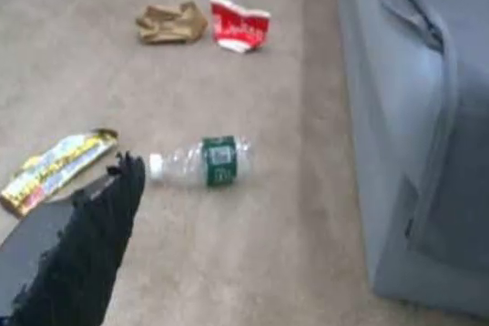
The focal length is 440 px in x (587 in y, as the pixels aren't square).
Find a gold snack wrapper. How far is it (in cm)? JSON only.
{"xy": [48, 170], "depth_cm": 73.0}
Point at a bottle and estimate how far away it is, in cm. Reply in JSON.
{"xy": [218, 161], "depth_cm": 78.0}
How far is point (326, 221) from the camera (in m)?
0.801
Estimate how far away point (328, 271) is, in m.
0.720
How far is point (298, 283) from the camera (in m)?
0.691
